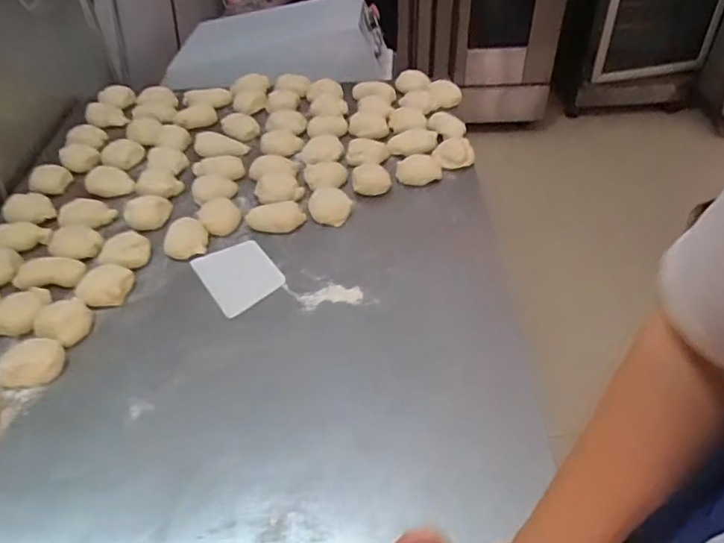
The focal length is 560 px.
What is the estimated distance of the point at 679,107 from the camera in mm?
2429

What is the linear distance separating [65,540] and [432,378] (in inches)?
16.35

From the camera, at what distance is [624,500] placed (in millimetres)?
400

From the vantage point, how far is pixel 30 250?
86.2cm

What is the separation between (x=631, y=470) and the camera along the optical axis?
15.75 inches

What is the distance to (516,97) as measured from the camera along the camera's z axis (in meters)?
2.331

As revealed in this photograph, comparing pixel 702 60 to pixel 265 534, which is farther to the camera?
pixel 702 60

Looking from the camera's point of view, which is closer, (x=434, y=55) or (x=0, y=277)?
(x=0, y=277)

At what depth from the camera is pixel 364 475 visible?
57.9cm

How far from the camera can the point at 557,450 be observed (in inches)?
23.12

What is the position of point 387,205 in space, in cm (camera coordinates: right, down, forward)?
(4.0, -10.4, 88.8)

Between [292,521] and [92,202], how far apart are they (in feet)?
1.971

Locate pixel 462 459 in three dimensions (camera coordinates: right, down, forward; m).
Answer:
(0.106, 0.198, 0.595)

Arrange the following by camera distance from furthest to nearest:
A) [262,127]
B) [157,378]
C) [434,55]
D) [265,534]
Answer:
[434,55], [262,127], [157,378], [265,534]

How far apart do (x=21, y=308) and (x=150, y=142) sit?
415 millimetres

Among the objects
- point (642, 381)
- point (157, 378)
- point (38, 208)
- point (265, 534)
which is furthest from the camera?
point (38, 208)

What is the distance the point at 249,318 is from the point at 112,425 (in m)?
0.205

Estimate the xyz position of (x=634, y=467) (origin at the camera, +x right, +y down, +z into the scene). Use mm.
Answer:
(194, 139, 400)

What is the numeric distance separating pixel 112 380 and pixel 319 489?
0.955 feet

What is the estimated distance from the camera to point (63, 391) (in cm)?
66.3

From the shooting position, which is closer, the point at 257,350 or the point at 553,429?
the point at 553,429

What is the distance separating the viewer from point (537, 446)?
595mm

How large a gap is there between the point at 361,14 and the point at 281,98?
39.2 cm
